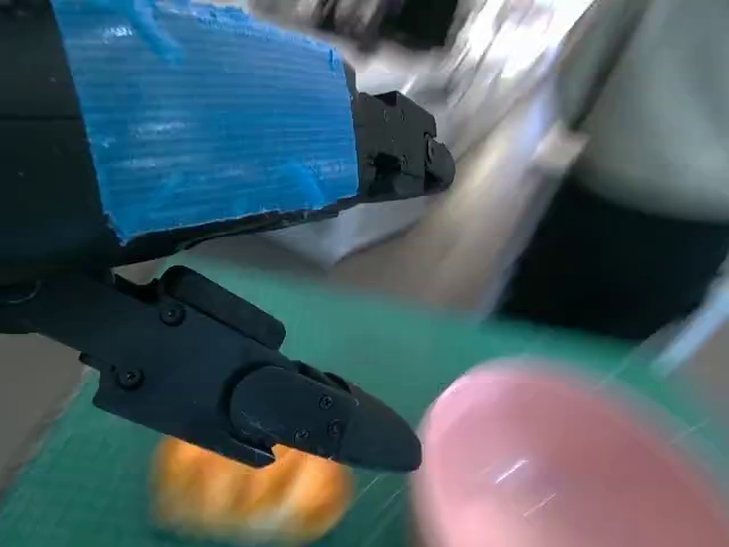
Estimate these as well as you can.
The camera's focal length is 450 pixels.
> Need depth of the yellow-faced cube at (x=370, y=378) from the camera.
Yellow-faced cube not visible
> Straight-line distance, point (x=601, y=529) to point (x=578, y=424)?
6.7 cm
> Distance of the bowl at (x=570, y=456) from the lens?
32.5 cm
